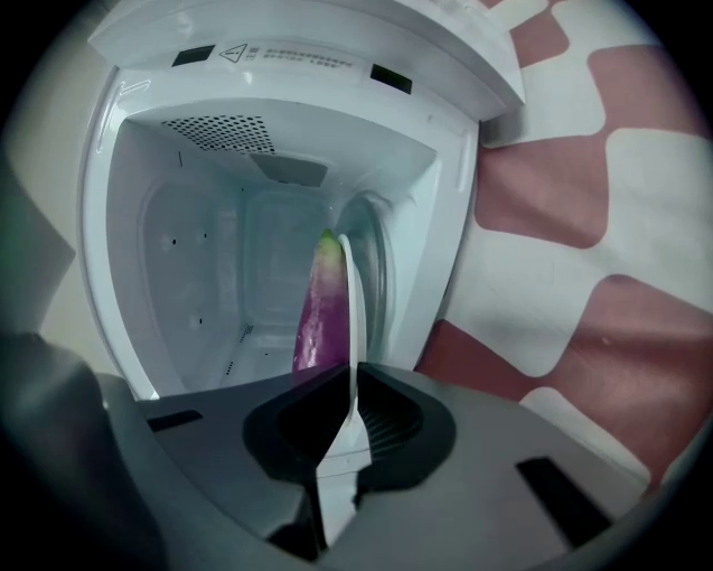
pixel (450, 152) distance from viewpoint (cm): 7.2
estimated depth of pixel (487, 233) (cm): 9.2
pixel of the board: Not in view.
